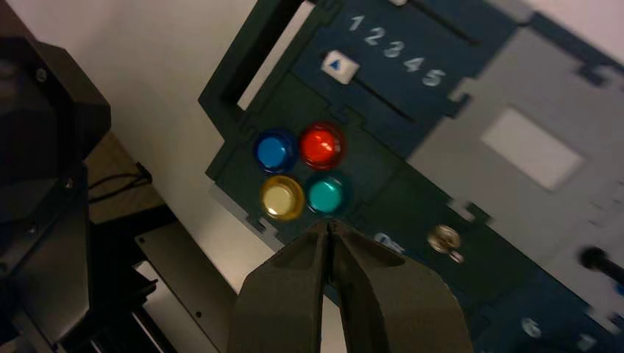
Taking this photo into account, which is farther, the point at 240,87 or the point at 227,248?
the point at 227,248

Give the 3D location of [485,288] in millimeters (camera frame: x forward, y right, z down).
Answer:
(197, 111, 72)

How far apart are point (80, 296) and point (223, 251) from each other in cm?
12.9

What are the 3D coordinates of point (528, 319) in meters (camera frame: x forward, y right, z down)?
(0.192, 0.135, 0.090)

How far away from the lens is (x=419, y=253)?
0.675 ft

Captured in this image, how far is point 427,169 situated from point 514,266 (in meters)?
0.079

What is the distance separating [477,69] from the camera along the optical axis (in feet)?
0.611

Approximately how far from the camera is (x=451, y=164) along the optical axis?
0.196m

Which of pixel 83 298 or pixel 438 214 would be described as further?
pixel 83 298

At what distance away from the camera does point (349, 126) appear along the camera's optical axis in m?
0.210

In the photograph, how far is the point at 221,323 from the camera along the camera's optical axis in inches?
19.32

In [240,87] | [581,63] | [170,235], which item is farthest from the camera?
[170,235]

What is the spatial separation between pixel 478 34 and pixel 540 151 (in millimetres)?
79

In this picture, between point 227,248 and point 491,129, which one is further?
point 227,248

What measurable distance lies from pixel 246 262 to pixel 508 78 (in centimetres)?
28.5

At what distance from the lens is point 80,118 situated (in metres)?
0.242

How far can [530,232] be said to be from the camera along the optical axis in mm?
188

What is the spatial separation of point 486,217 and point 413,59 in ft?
0.355

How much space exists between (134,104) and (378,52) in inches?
11.50

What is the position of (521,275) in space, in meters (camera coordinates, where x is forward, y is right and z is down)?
(0.191, 0.130, 0.062)

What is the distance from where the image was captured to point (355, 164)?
0.693 ft

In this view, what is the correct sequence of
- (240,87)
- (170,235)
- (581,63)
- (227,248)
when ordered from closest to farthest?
1. (581,63)
2. (240,87)
3. (227,248)
4. (170,235)

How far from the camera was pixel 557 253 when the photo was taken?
185 mm
